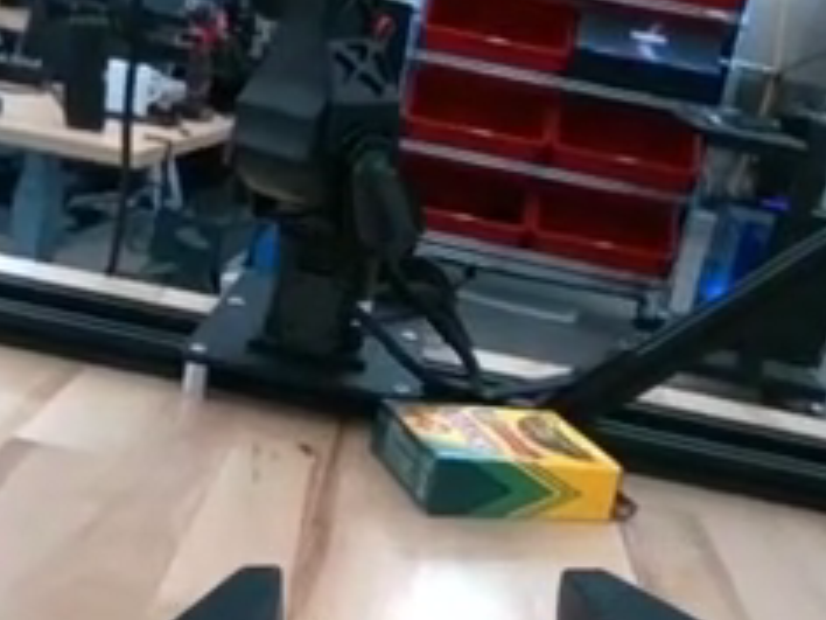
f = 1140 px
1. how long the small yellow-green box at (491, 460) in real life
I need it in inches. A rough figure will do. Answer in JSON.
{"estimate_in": 4}
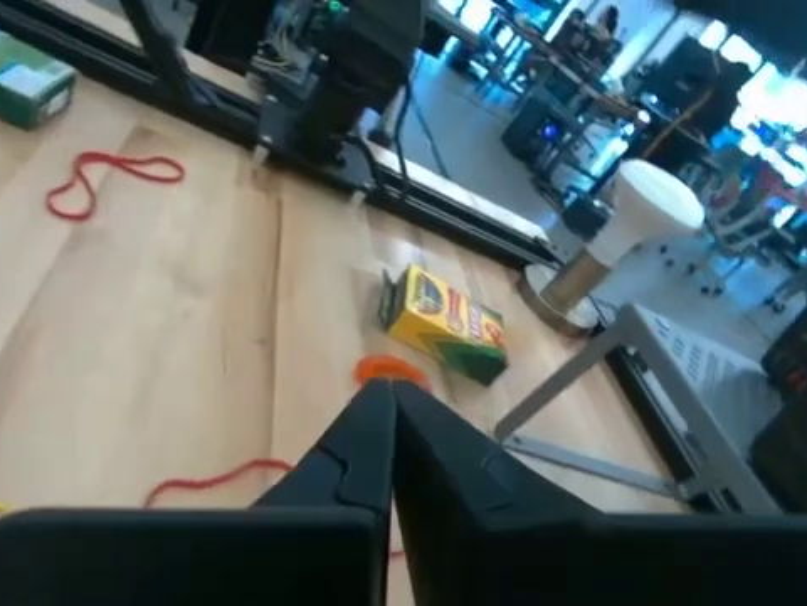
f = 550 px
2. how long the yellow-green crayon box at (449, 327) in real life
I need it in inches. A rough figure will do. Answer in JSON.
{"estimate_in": 4}
